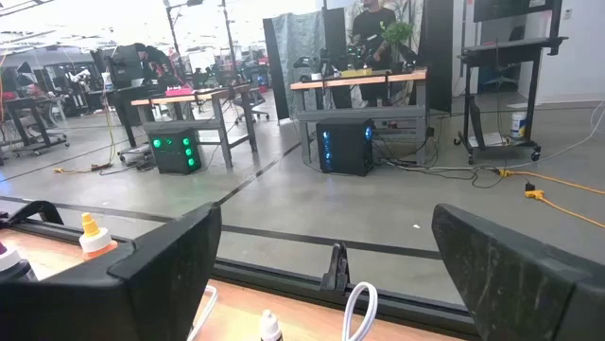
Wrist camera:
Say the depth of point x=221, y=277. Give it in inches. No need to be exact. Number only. 16
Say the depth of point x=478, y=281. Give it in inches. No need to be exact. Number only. 3
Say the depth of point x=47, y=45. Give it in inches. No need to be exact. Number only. 167
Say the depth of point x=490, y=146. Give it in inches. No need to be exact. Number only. 110
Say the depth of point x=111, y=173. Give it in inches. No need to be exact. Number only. 133
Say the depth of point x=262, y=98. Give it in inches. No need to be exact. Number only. 202
